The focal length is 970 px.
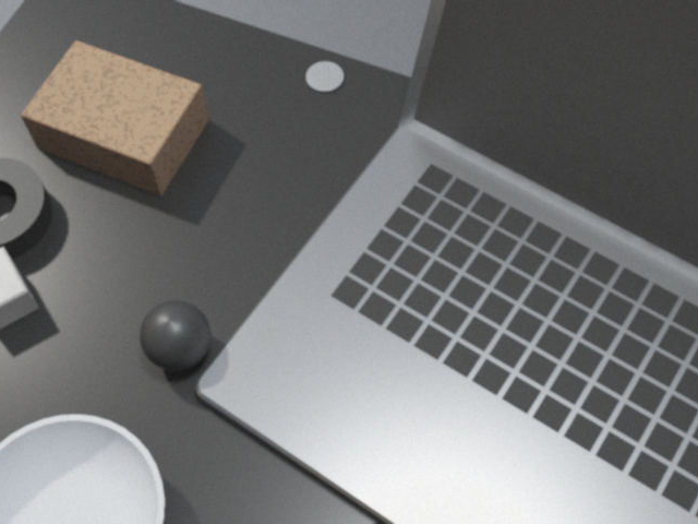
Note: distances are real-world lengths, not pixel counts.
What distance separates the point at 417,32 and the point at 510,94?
120.5cm

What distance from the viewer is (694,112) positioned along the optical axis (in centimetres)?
51.0

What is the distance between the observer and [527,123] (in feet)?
1.870

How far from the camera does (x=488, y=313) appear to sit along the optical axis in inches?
21.94

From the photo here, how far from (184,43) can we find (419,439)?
12.95 inches

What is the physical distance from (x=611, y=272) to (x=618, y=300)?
1.9 centimetres

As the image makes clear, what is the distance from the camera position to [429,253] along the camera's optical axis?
1.896ft

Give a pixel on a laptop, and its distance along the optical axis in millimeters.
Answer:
(550, 278), 568 millimeters

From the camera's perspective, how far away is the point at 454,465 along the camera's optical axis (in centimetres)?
51.6

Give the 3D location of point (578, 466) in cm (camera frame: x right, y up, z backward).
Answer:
(12.2, -10.9, -51.5)

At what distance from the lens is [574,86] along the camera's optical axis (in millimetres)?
540

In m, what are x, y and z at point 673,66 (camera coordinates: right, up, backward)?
(0.167, 0.101, -0.502)

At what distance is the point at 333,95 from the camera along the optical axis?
0.650 meters

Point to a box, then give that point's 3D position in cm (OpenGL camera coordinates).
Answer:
[117, 117], at (-14.4, 9.0, -59.8)

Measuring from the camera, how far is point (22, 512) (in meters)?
0.513

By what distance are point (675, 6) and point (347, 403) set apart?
0.267 meters

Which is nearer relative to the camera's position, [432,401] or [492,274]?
[432,401]
